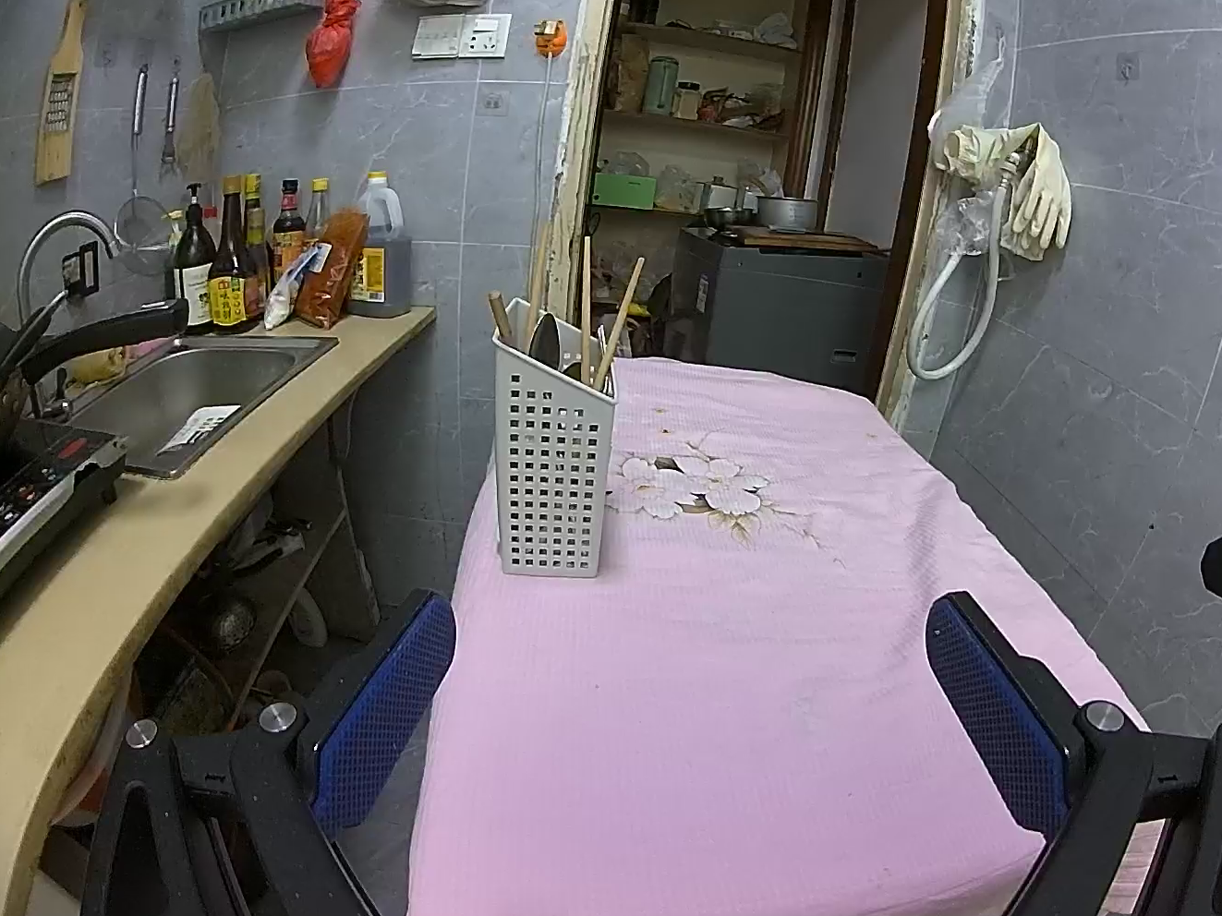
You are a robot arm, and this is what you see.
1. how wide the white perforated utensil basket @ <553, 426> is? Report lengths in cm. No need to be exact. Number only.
7
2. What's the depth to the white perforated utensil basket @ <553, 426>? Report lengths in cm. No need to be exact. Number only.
33
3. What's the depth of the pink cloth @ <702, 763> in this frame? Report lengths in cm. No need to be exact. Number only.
26
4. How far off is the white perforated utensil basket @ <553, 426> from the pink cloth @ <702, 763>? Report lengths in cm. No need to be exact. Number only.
21
